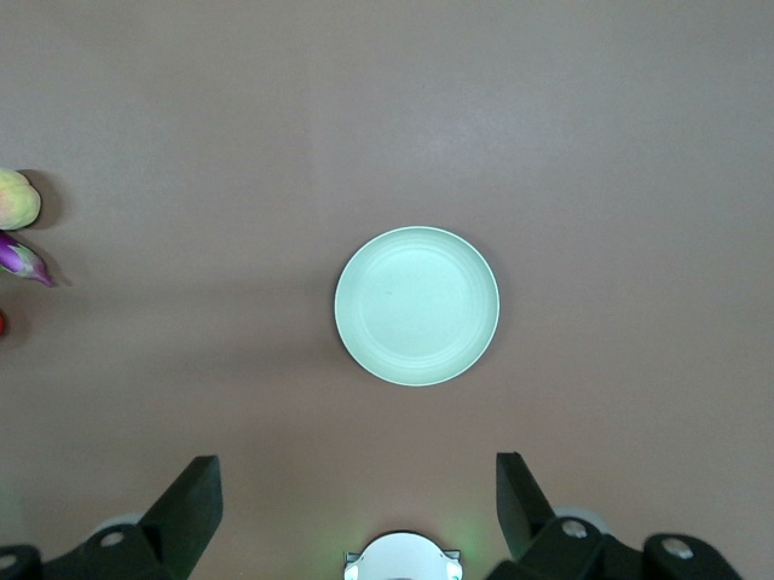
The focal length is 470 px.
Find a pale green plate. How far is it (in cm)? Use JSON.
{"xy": [416, 306], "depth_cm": 66.0}
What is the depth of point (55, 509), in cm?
75.0
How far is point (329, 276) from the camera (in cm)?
66.0
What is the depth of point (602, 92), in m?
0.602
